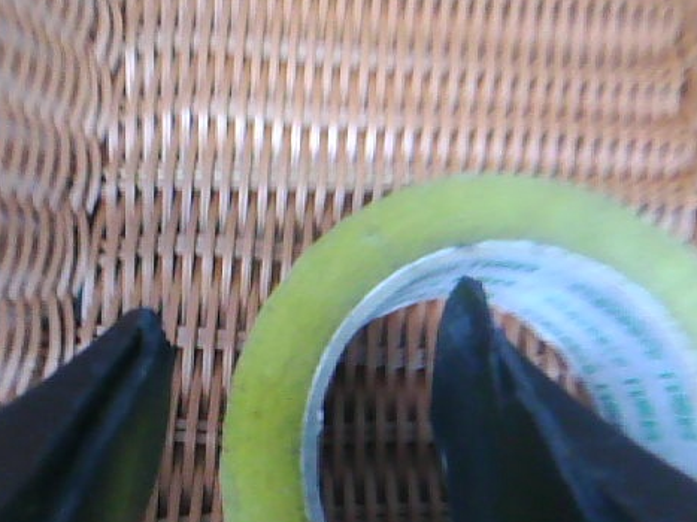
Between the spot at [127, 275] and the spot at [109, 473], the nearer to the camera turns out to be the spot at [109, 473].
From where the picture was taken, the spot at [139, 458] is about 10.2 centimeters away.
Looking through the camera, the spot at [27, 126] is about 17.0 centimeters away.
